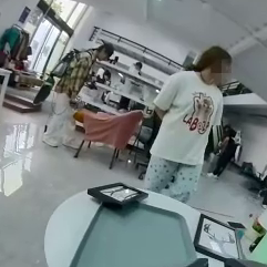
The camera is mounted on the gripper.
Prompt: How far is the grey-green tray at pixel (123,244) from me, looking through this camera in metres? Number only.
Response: 0.31

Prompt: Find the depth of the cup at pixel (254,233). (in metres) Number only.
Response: 0.71

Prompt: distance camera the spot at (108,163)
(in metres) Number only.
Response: 2.57

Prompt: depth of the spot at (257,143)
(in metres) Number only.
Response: 4.56

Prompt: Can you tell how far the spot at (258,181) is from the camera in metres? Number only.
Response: 3.85

